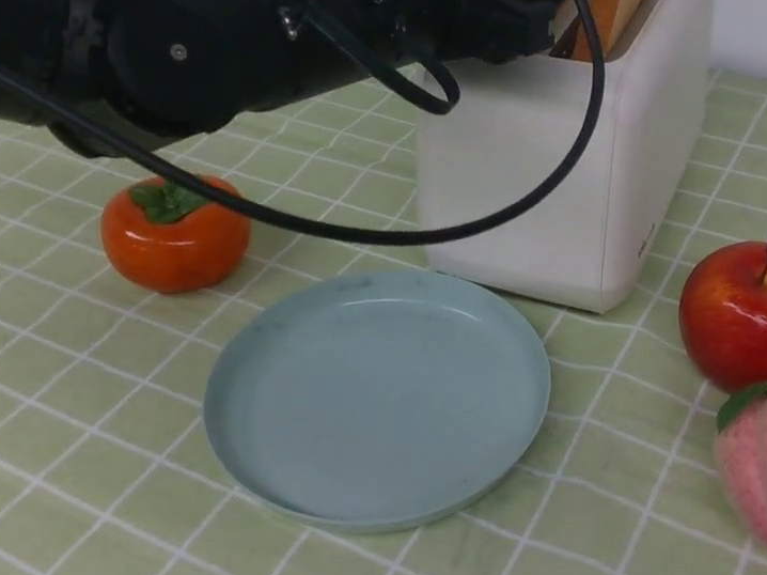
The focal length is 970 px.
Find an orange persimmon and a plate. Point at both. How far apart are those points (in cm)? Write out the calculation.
Orange persimmon: pixel (176, 238), depth ~ 59.5 cm
Plate: pixel (376, 399), depth ~ 54.5 cm
Difference across the image ~ 15.6 cm
Depth difference = 59.5 - 54.5 = 5.0 cm
Straight-line distance = sqrt(difference across the image**2 + depth difference**2) = sqrt(15.6**2 + 5.0**2) = 16.4 cm
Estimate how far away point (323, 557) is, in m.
0.469
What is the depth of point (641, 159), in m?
0.521
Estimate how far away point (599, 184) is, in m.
0.513
